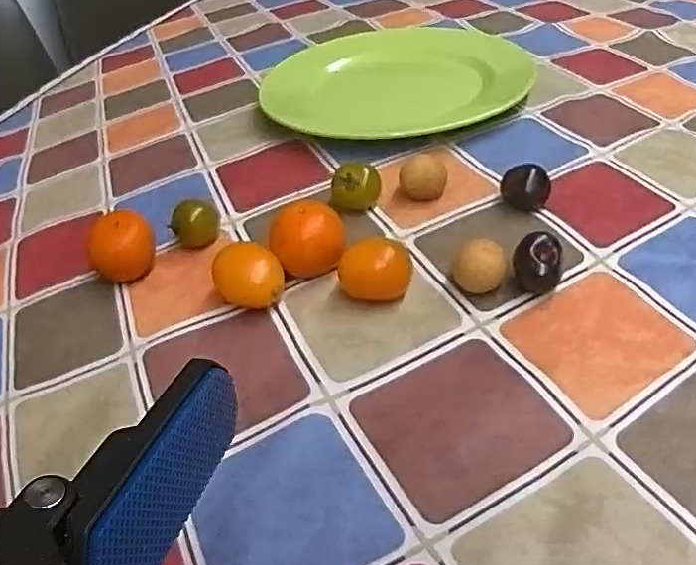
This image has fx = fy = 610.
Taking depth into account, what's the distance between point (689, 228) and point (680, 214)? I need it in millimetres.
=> 13 mm.
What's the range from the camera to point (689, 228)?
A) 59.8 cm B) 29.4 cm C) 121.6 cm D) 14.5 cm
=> B
